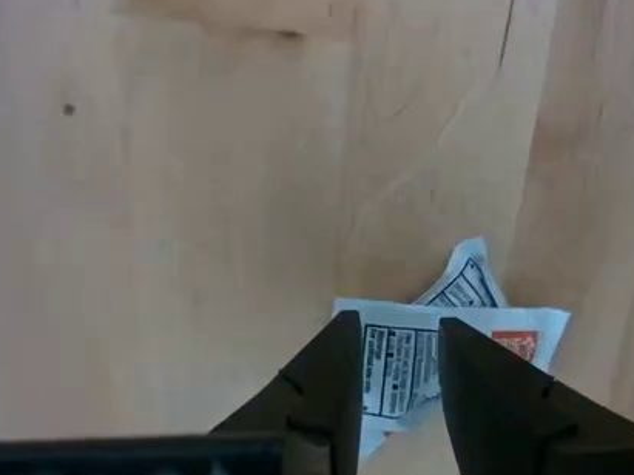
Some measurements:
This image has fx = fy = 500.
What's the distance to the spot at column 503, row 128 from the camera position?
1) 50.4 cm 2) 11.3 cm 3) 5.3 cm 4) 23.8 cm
2

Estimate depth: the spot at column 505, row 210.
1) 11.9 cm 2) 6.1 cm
1

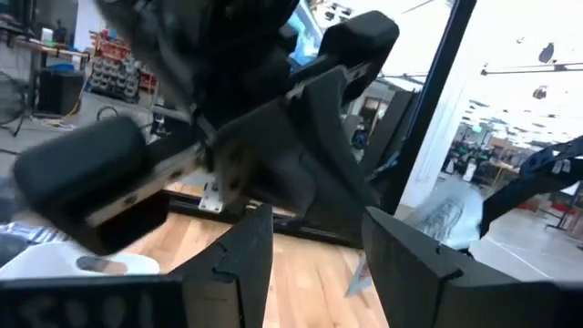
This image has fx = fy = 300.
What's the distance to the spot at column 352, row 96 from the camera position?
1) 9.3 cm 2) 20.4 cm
2

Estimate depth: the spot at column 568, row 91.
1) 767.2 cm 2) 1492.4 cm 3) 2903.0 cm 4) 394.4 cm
4

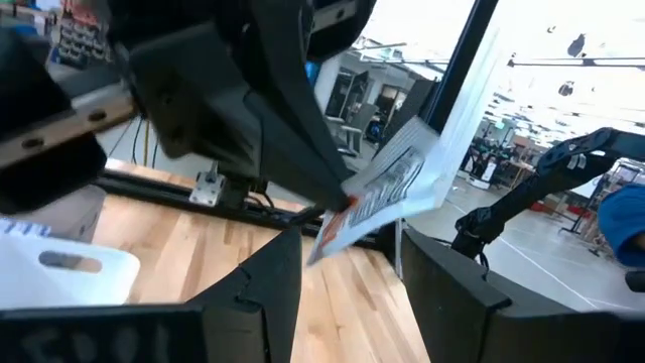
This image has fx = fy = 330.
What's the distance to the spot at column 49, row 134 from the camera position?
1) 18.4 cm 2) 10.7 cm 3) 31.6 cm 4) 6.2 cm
2

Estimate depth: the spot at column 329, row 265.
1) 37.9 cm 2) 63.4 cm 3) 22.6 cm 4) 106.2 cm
2

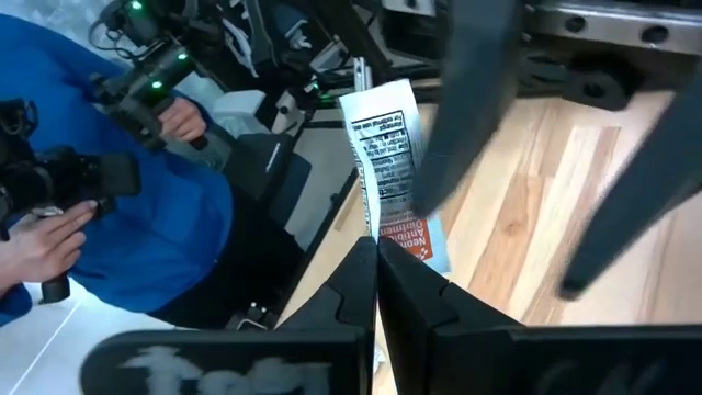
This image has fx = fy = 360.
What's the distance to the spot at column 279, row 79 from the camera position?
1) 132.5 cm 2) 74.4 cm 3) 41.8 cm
2

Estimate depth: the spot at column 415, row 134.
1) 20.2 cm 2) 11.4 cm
2

